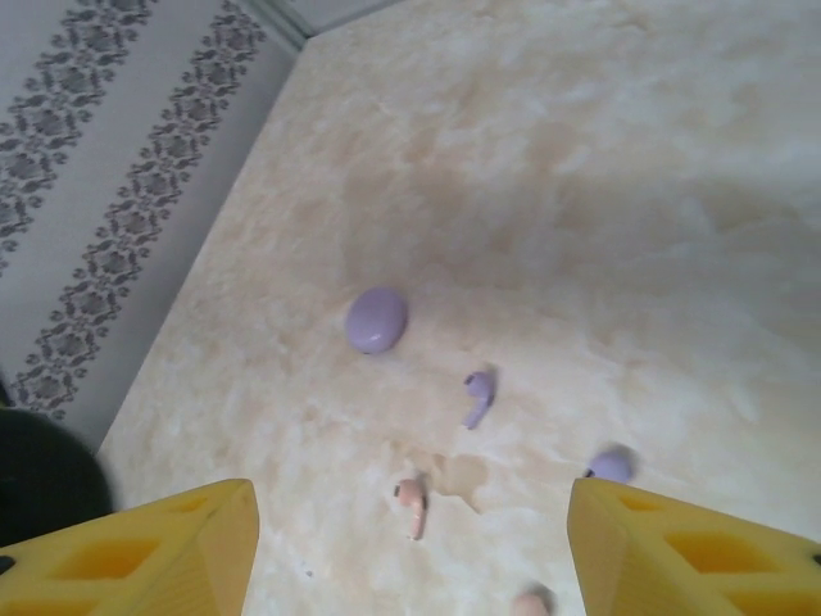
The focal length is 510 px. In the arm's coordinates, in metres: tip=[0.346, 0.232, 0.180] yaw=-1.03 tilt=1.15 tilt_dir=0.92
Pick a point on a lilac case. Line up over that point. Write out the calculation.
Lilac case: pixel (375, 317)
Spot straight below the gripper: (674, 570)
Gap right in the image ~ -0.146 m
Gap up in the image ~ 0.166 m
Image right, in the arm's axes = (cos(yaw), sin(yaw)) = (cos(-1.03), sin(-1.03)) = (0.515, -0.857)
Image up, in the arm's axes = (-sin(yaw), cos(yaw)) = (0.857, 0.515)
Move = gap right * image right + gap up * image up = -0.146 * (0.515, -0.857) + 0.166 * (0.857, 0.515) = (0.067, 0.211) m
New position = tip + move = (0.346, 0.232) + (0.067, 0.211) = (0.413, 0.443) m
Length of the move = sqrt(0.067**2 + 0.211**2) = 0.221 m
Lined up before the move (within 0.02 m)? 0.221 >= 0.02, so no
